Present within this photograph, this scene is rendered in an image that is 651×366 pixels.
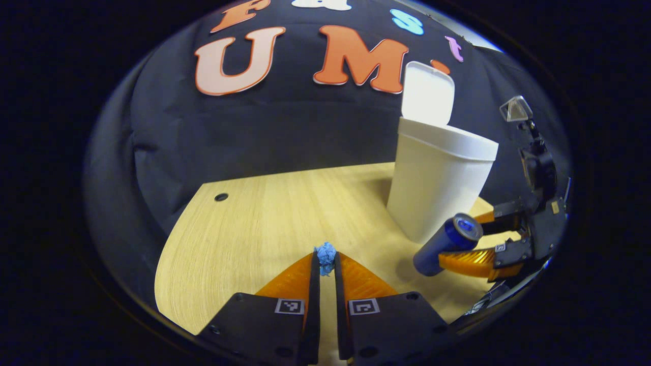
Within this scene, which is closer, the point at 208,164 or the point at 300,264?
the point at 300,264

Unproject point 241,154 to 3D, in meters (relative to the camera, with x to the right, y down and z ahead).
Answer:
(-0.199, -0.089, 0.343)

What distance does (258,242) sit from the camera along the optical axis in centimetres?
23.8

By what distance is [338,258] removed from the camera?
4.76 inches

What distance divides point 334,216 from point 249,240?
162 mm

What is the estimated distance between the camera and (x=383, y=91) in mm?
343

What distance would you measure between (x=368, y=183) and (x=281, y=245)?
0.273 m

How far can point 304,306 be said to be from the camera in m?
0.056

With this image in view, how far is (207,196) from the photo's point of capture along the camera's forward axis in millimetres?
333

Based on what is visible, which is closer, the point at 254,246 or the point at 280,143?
the point at 254,246

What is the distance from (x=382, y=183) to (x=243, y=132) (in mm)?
367

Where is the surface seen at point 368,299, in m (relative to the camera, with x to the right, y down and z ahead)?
(0.022, 0.064, 0.061)

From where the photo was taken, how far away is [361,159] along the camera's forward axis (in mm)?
462

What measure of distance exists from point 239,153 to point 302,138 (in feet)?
0.514

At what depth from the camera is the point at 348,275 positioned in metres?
0.094

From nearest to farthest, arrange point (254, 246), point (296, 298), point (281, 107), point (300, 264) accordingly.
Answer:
point (296, 298) < point (300, 264) < point (254, 246) < point (281, 107)

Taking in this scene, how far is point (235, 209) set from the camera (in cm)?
30.8

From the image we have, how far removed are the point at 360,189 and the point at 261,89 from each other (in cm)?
34.8

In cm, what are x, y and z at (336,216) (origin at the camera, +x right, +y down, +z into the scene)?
(2.2, 6.2, 30.1)

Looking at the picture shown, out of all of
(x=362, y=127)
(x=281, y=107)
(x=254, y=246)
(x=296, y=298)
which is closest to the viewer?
(x=296, y=298)

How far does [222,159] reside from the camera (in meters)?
0.331

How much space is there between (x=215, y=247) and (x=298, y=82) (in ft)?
1.334
